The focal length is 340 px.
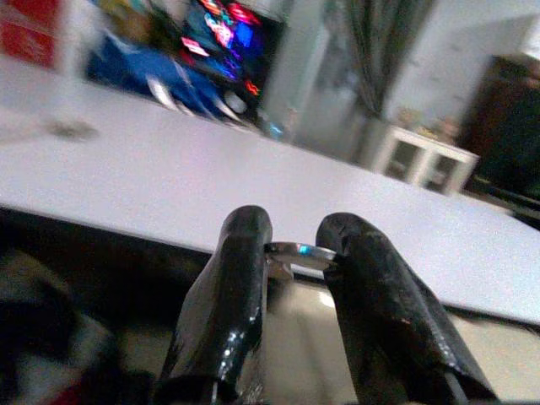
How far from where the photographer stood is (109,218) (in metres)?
0.288

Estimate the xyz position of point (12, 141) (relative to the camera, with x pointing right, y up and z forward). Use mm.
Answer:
(-284, 65, 369)

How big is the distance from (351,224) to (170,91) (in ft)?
3.334

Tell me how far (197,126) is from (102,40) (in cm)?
45.2

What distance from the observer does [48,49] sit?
848mm

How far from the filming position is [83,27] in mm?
922

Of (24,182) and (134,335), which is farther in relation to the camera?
(134,335)

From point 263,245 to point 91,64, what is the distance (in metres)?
1.107

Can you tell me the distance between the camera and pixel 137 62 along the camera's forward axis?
949 millimetres

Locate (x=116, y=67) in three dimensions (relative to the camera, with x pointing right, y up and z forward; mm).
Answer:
(-443, 375, 958)

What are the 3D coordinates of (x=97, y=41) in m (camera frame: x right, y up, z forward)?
(-0.499, 0.452, 0.964)

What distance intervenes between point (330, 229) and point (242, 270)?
0.034 meters

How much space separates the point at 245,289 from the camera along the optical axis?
63mm

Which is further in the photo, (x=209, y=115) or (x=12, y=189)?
(x=209, y=115)

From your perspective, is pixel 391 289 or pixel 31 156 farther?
pixel 31 156

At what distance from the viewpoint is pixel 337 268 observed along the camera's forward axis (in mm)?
82

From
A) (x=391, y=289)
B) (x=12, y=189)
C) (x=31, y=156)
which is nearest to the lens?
(x=391, y=289)

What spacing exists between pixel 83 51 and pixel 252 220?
1.096m

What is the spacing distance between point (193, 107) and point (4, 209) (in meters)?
0.835

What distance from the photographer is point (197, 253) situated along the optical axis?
0.930 feet

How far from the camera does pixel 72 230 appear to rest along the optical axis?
26.5 centimetres

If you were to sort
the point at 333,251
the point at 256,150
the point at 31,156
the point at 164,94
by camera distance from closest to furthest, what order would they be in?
the point at 333,251 → the point at 31,156 → the point at 256,150 → the point at 164,94

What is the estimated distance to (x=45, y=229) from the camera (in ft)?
0.855
